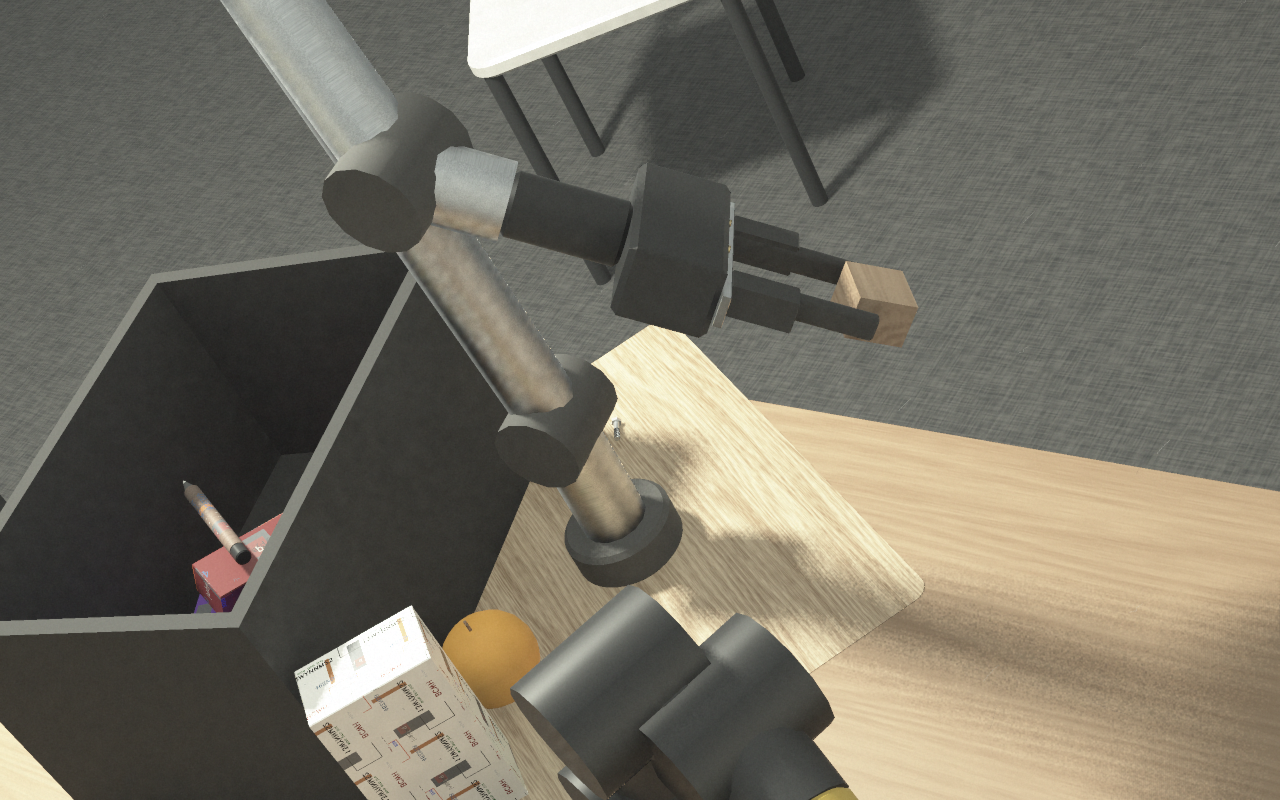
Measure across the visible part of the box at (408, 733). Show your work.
Actual span ≈ 10.2 cm
Endpoints: (349, 776), (471, 690)
Apparent span = √((471 − 349)² + (776 − 690)²) = 149 px
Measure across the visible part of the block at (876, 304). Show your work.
Actual span ≈ 5.6 cm
Endpoints: (832, 297), (915, 311)
Apparent span = √((915 − 832)² + (311 − 297)²) = 84 px
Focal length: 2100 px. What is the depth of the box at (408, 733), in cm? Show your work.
Depth = focal length × actual span / apparent span = 2100 × 10.2 / 149 = 143.8 cm
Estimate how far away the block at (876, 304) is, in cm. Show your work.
Depth = focal length × actual span / apparent span = 2100 × 5.6 / 84 = 140.0 cm
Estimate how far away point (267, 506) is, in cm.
188.0
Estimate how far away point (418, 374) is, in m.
1.628
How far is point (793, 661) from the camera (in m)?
1.129
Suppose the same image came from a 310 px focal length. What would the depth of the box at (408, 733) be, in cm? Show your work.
Depth = focal length × actual span / apparent span = 310 × 10.2 / 149 = 21.2 cm
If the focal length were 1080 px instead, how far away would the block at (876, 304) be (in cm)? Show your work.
Depth = focal length × actual span / apparent span = 1080 × 5.6 / 84 = 72.0 cm
